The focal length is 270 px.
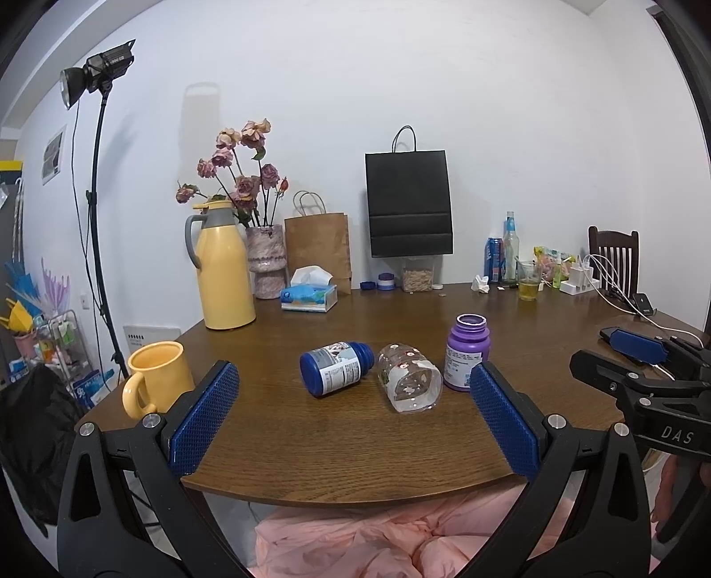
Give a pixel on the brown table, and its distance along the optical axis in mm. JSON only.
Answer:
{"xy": [355, 449], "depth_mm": 253}

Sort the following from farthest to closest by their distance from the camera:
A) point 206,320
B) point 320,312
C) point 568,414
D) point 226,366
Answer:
point 320,312 > point 206,320 > point 568,414 > point 226,366

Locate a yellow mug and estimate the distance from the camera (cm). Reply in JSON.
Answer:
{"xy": [157, 378], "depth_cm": 27.5}

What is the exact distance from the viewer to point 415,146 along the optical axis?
0.834 meters

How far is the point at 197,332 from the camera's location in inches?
22.90

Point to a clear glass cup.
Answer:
(409, 378)

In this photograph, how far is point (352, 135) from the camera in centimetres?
83.5

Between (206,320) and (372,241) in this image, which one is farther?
(372,241)

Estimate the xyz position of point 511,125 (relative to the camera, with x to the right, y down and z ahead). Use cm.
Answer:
(60.4, -60.6, 79.6)

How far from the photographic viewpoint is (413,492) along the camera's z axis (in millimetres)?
190

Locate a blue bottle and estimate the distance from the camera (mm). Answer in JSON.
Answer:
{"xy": [337, 367], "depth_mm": 343}

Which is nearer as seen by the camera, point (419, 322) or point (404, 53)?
point (419, 322)

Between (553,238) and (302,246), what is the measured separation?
97.9 centimetres

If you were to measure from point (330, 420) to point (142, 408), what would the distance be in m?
0.256

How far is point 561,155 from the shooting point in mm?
807

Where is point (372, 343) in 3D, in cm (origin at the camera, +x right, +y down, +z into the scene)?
(3.6, 11.5, 52.1)

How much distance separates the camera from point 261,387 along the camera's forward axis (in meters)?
0.376

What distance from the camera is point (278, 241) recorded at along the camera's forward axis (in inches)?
32.84

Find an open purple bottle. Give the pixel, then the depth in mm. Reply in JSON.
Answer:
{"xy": [466, 354], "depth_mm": 322}

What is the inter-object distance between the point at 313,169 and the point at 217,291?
0.526 m

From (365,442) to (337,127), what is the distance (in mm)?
907

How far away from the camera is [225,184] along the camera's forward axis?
34.24 inches
